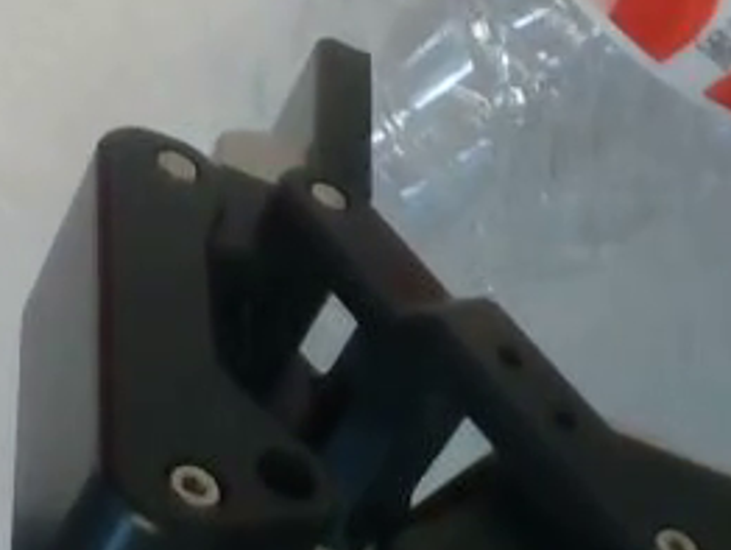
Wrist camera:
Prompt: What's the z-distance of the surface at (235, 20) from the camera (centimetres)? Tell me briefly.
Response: Approximately 33.2 centimeters.

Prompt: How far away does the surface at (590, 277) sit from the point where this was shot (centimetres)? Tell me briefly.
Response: About 37.0 centimeters.

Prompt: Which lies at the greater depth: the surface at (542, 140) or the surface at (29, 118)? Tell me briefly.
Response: The surface at (29, 118) is deeper.

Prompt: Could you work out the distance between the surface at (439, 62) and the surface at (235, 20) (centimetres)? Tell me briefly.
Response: Roughly 9.1 centimeters in a straight line.

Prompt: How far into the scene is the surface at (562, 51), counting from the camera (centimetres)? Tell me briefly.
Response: Looks like 24.0 centimeters.

